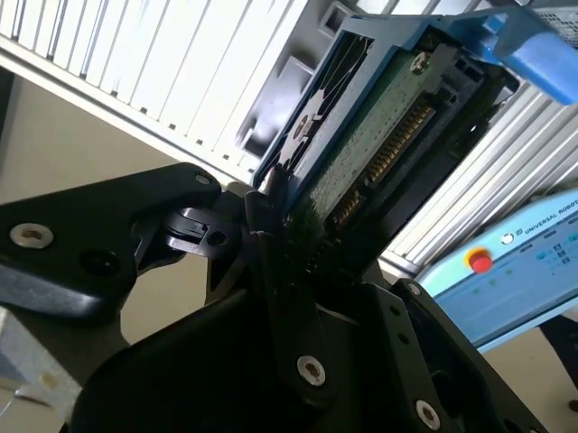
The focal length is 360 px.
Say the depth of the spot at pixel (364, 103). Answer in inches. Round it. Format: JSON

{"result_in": 5}

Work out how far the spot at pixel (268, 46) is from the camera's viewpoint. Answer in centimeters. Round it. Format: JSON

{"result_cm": 42}

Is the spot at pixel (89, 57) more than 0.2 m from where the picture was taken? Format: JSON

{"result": true}

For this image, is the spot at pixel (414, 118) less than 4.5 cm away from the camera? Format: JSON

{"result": false}

